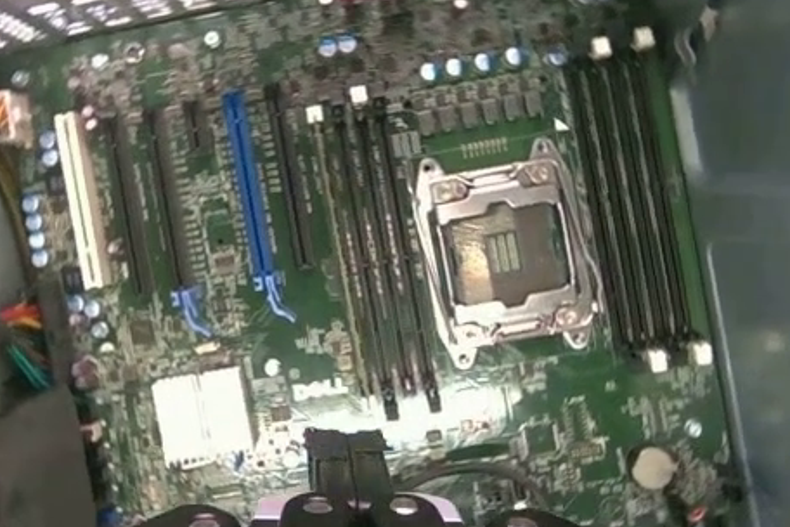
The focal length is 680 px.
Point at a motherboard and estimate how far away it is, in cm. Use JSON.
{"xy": [376, 196], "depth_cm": 33.4}
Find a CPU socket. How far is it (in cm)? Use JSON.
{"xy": [511, 274], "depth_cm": 32.8}
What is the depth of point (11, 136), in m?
0.322
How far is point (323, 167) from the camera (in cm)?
33.4
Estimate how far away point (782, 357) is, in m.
0.276
